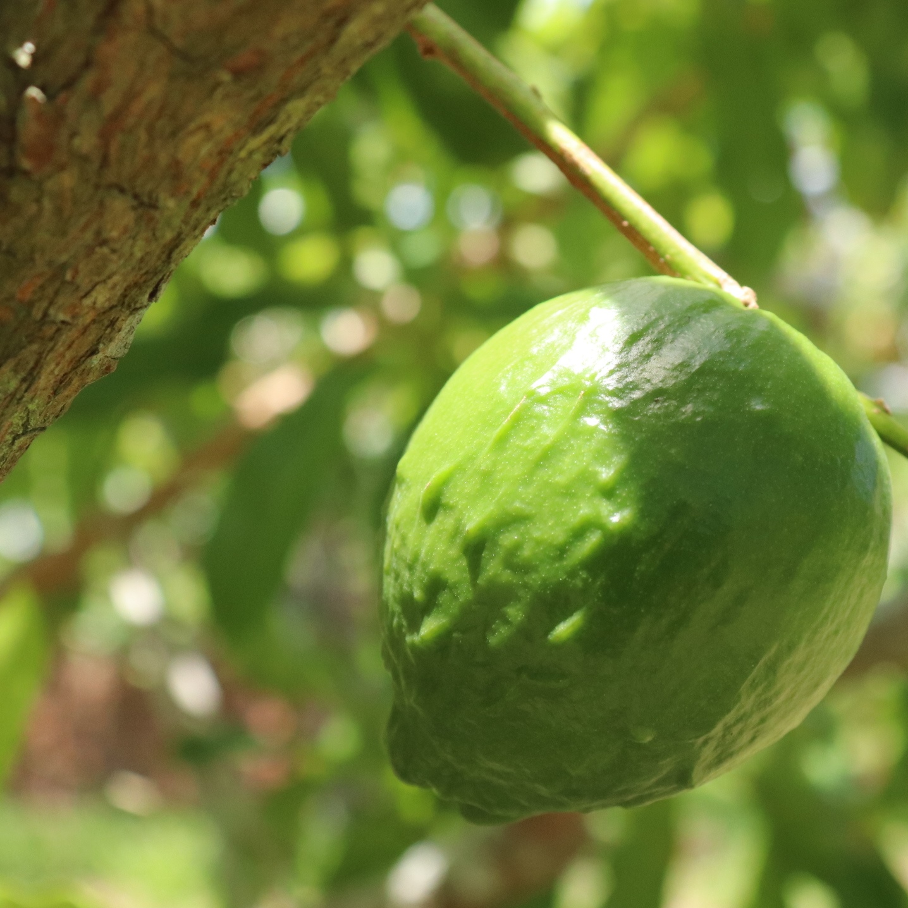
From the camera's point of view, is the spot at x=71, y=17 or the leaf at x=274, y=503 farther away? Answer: The leaf at x=274, y=503
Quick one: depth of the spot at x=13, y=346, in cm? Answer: About 38.0 cm
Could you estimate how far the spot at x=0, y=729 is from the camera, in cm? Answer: About 66.7 cm
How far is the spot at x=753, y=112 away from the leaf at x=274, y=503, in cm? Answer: About 26.2 cm
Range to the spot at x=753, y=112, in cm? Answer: About 76.0 cm
